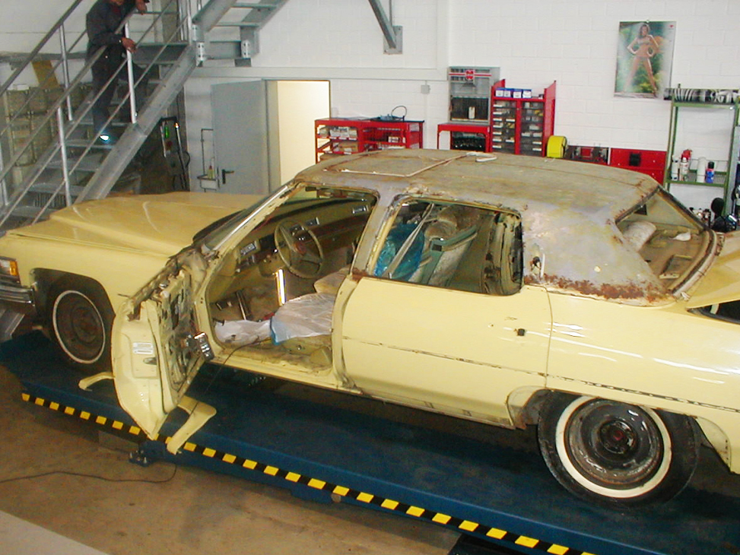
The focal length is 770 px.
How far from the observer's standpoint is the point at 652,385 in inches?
130

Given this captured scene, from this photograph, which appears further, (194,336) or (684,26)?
(684,26)

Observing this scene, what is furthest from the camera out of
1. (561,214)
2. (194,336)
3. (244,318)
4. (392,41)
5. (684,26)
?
(392,41)

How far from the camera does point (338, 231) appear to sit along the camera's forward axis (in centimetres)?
551

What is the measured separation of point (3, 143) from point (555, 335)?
24.4 feet

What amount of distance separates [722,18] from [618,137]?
4.80ft

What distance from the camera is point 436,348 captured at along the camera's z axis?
371 centimetres

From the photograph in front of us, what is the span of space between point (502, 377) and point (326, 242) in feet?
7.04

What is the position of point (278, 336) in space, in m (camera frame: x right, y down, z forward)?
(-0.53, 0.34, 4.46)

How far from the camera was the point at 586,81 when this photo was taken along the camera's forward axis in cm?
820

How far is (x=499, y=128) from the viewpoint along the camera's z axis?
27.0 ft

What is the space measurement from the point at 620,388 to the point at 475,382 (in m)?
0.66

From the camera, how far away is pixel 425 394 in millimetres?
3863

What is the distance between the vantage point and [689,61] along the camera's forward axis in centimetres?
766

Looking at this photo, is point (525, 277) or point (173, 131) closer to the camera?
point (525, 277)

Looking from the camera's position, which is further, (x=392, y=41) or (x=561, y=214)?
(x=392, y=41)

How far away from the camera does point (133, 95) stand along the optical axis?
7327 mm

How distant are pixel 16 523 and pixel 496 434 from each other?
2.58 meters

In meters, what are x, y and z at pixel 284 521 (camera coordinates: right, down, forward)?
(-0.47, 1.33, 4.22)

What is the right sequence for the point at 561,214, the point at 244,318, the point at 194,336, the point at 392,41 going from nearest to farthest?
the point at 561,214
the point at 194,336
the point at 244,318
the point at 392,41

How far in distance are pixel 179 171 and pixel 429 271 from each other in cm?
705

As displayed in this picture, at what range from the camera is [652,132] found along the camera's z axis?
799cm

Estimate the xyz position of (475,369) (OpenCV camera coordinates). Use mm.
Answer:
(499, 436, 3646)
